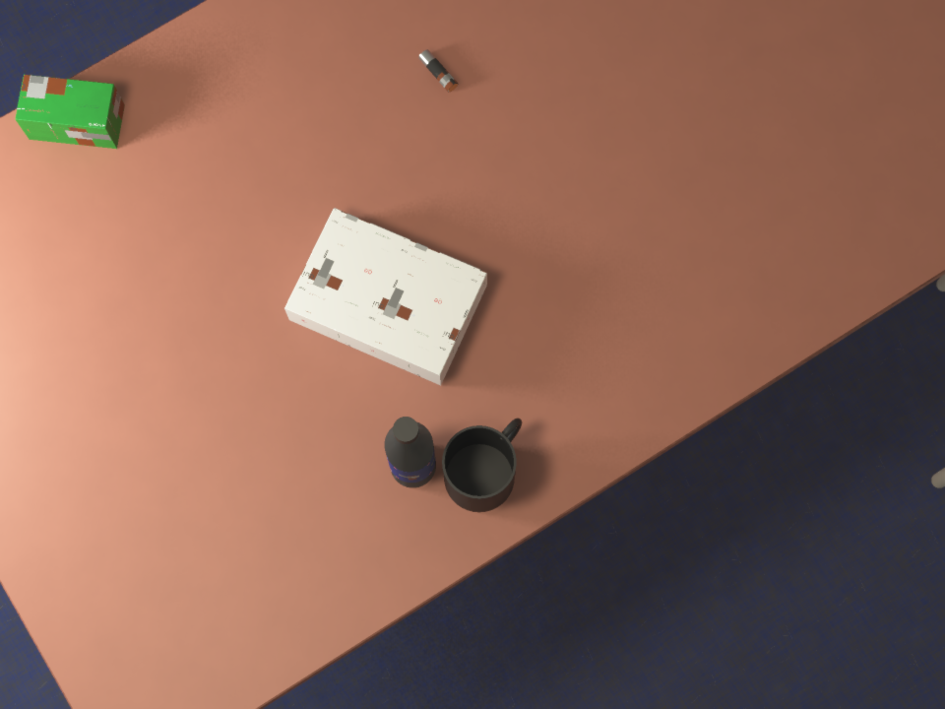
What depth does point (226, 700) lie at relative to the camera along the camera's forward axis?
210.1 centimetres

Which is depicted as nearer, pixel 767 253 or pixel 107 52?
pixel 767 253

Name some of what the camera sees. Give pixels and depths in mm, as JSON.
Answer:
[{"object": "battery", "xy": [438, 70], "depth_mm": 2292}, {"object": "box", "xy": [70, 111], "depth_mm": 2220}]

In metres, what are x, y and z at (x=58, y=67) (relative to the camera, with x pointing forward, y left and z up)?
(3.301, 0.818, 0.567)

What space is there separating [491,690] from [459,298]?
1.070 m

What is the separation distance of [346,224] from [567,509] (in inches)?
18.57

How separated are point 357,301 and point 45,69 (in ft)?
4.647

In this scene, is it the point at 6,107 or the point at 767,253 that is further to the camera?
the point at 6,107

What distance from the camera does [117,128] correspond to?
89.57 inches

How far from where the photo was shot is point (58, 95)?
87.63 inches

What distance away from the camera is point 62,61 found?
3304 millimetres

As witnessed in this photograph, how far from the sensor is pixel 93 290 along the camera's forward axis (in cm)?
223.5

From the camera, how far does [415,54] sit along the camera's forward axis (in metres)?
2.318

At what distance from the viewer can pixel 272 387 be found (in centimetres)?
220.1

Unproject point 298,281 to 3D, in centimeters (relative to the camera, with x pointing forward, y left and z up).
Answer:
(217.6, 22.6, 9.6)

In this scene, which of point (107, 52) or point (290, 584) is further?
point (107, 52)

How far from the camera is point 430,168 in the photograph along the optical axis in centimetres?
227.6

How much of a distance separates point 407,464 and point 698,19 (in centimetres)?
78.1
